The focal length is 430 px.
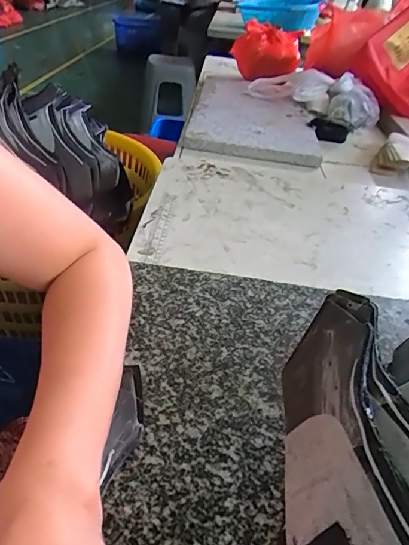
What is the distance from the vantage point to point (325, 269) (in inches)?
21.95

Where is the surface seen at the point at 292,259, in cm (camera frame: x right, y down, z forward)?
(11.6, -1.8, 56.5)

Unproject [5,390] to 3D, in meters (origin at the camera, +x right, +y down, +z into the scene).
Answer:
(-0.485, 0.287, 1.034)

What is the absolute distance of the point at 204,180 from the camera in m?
0.723

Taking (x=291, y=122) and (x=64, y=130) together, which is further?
(x=291, y=122)

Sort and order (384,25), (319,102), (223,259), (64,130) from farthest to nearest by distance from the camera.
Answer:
(384,25) > (319,102) > (64,130) > (223,259)

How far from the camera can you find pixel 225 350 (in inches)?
15.92

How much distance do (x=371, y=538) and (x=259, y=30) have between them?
158.0 centimetres

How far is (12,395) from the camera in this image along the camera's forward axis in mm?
1037

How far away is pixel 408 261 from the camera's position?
0.577 m

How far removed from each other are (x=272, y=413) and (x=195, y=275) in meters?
0.189

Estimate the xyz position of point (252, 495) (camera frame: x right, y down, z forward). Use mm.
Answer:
(34, 157, 299)

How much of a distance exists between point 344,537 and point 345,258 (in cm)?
43.2

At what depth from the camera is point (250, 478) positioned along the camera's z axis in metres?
0.308

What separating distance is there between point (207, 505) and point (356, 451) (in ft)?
0.464

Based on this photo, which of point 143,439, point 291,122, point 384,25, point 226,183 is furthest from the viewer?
point 384,25

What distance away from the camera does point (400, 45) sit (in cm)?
143.5

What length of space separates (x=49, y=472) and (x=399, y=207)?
0.690 meters

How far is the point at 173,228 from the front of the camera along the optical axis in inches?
23.69

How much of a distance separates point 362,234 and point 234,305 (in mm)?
289

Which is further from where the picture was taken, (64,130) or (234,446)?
(64,130)

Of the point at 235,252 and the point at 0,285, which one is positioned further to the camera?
the point at 0,285

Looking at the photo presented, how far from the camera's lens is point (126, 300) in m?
0.352
